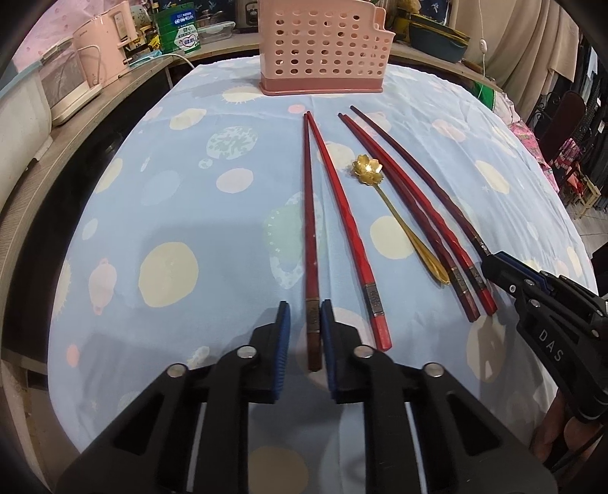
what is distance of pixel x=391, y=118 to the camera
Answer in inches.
Looks like 9.2 in.

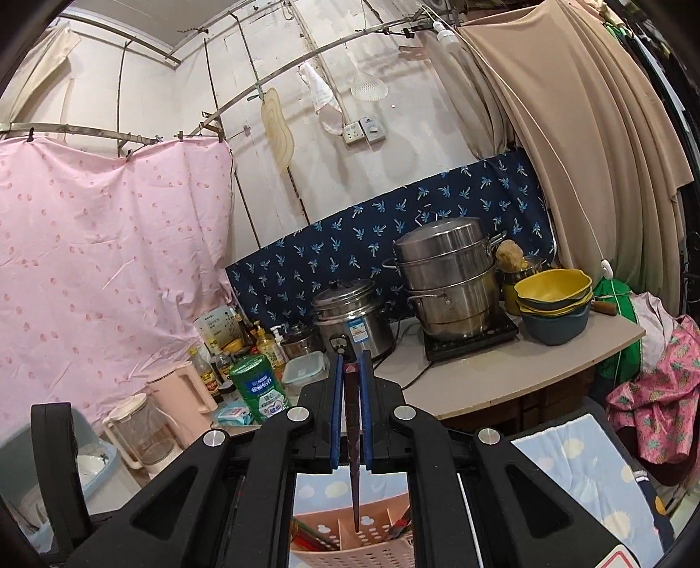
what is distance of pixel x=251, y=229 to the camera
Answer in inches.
Looks like 50.3 in.

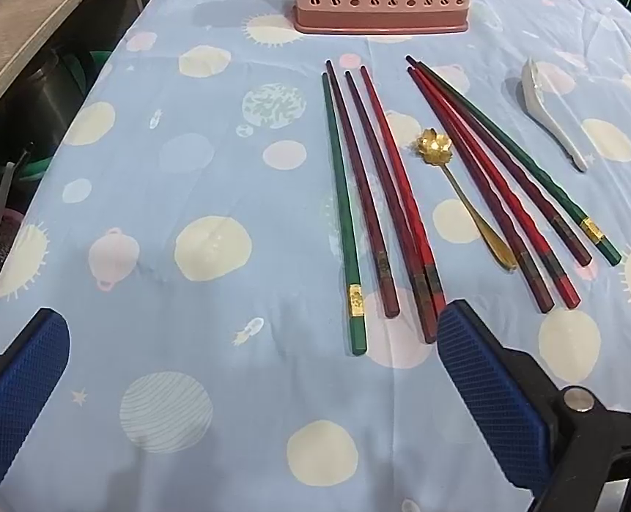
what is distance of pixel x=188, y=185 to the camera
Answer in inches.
Looks like 11.6 in.

